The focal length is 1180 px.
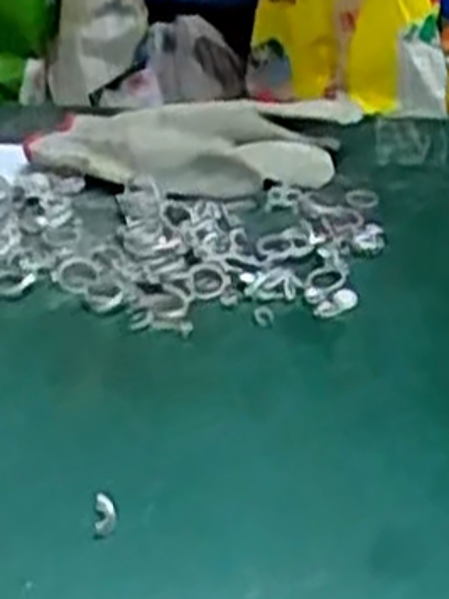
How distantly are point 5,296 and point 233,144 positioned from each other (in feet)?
0.632

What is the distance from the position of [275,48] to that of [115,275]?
43.88 inches

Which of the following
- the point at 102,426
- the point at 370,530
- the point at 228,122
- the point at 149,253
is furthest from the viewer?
the point at 228,122

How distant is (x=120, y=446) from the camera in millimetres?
510

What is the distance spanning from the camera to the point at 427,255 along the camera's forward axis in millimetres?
684

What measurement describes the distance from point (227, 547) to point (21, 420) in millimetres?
121

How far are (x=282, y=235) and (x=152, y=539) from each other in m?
0.266

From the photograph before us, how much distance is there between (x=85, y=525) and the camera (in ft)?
1.547

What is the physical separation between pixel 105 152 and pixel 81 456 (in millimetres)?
275

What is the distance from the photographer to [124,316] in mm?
609

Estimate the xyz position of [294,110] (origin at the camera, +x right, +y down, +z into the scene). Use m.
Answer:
(0.045, -0.119, 0.759)

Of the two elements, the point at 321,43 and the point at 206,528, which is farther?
the point at 321,43

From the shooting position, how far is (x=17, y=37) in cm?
181.1

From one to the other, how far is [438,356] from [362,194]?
17.4 centimetres

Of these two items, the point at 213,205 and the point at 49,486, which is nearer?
the point at 49,486

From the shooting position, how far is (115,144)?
2.394 feet

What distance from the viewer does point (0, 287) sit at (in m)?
0.635

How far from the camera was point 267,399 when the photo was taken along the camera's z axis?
1.828 ft

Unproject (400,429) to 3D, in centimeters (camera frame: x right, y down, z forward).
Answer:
(8.2, 6.0, 53.9)

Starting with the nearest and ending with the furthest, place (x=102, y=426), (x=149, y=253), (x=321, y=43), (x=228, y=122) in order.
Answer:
(x=102, y=426)
(x=149, y=253)
(x=228, y=122)
(x=321, y=43)

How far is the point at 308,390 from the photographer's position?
0.566 m

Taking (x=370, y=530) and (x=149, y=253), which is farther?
(x=149, y=253)

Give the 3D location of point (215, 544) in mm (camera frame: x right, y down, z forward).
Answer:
(-4, 97, 465)
